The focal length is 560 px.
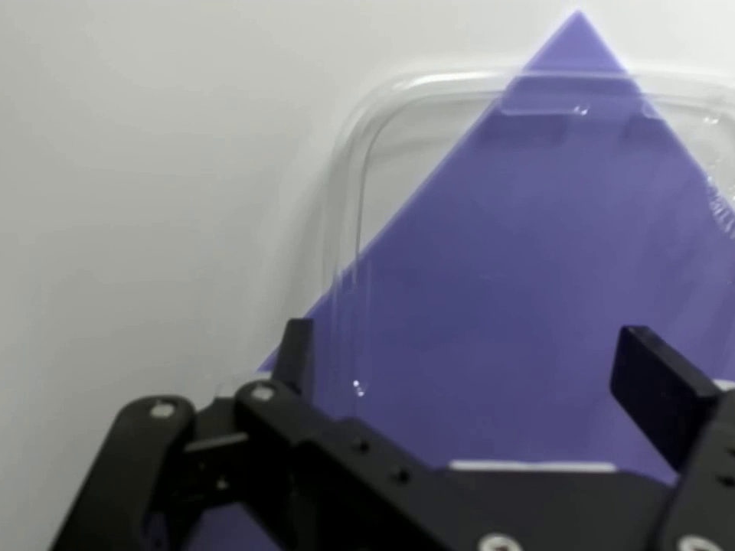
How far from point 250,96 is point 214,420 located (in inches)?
3.30

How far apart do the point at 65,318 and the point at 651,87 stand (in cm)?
19.1

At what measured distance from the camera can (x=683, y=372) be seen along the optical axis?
13.1 cm

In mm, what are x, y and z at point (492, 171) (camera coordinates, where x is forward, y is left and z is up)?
(176, -39, 32)

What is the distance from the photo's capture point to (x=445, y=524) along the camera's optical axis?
0.239 ft

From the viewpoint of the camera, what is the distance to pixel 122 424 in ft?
0.338

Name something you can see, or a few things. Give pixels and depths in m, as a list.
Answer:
- lid (436, 86): 0.160 m

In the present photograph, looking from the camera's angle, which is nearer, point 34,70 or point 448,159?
point 34,70

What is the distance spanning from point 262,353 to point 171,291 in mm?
36

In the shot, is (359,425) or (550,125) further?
(550,125)

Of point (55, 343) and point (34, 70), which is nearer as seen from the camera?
point (34, 70)

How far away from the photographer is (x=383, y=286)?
0.183 m

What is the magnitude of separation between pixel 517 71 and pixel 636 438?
177 millimetres

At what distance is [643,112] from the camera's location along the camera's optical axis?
18.1 centimetres

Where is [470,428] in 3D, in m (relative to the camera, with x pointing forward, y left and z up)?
(0.222, -0.041, -0.060)

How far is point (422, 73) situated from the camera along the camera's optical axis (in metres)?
0.157

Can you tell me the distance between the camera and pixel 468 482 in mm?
86

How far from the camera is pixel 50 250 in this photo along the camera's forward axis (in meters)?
0.151
